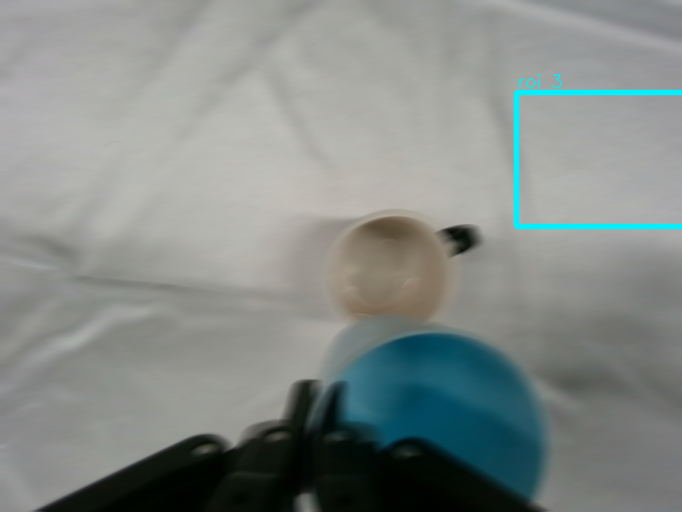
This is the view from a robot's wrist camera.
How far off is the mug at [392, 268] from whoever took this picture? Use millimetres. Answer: 380 millimeters or so.
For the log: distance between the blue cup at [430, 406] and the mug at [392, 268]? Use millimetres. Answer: Roughly 196 millimeters in a straight line.
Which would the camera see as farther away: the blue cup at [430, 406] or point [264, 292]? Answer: Point [264, 292] is deeper.
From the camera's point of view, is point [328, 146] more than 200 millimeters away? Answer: yes
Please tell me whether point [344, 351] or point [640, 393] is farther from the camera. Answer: I'd go with point [640, 393].
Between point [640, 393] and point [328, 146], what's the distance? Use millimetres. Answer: Estimated: 392 millimeters.
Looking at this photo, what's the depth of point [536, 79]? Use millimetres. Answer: Somewhere near 376 millimeters.
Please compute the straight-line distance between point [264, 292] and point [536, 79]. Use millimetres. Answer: That's roughly 317 millimeters.
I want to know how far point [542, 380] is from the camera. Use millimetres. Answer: I'd say 403 millimeters.
